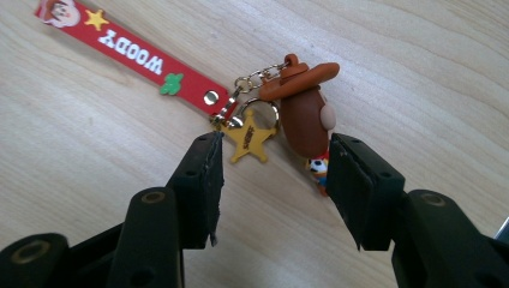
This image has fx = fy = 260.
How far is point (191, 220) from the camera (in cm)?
7.6
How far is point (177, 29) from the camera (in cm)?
14.3
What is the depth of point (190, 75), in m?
0.138
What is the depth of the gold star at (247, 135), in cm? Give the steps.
True span ≈ 2.5 cm
Edge pixels: (228, 136), (274, 134)
Apparent span = √((274 - 228)² + (136 - 134)²) = 46 px
Distance = focal length × true span / apparent span = 260 × 2.5 / 46 = 14.1 cm
